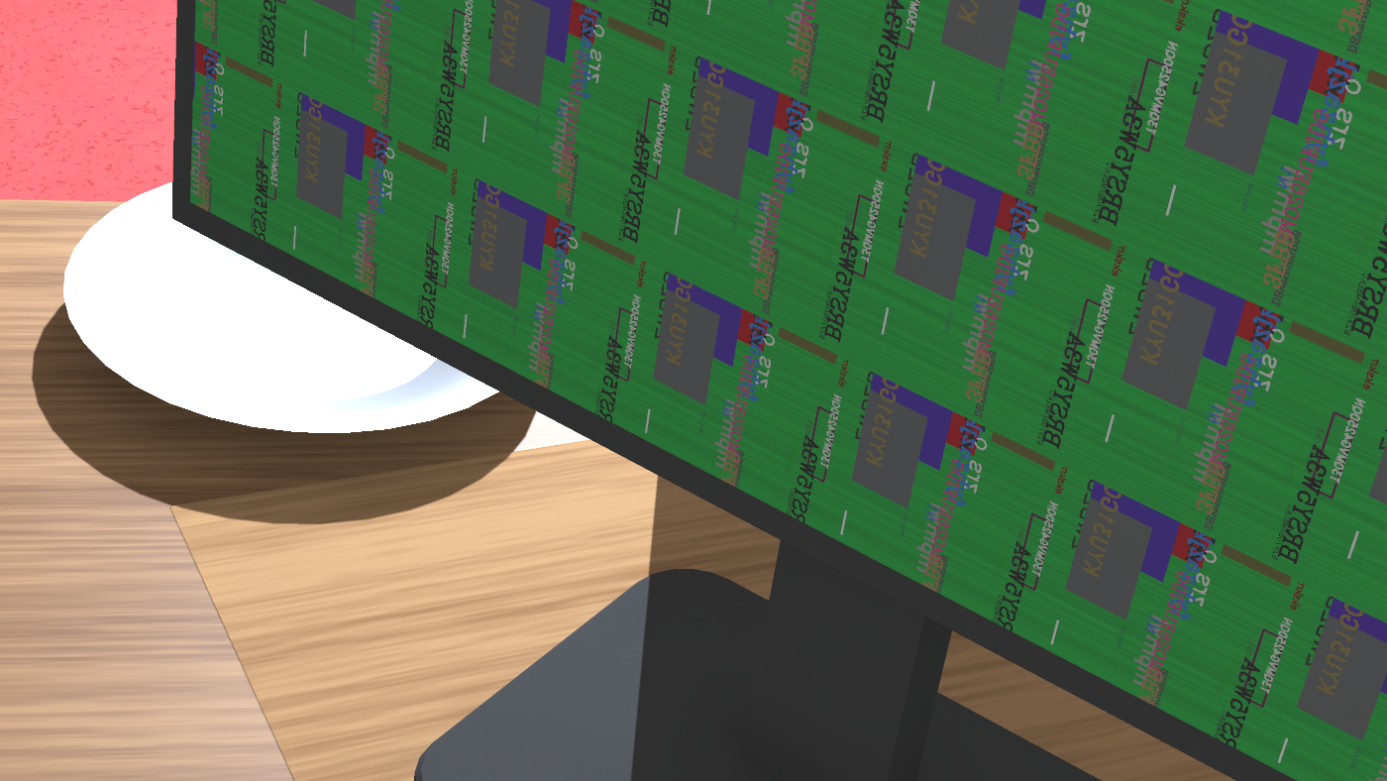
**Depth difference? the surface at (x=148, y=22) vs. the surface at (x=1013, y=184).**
~184.2 cm

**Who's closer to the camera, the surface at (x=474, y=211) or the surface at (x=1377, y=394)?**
the surface at (x=1377, y=394)

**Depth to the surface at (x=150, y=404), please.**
~106.2 cm

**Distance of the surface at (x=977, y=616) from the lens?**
~82.2 cm

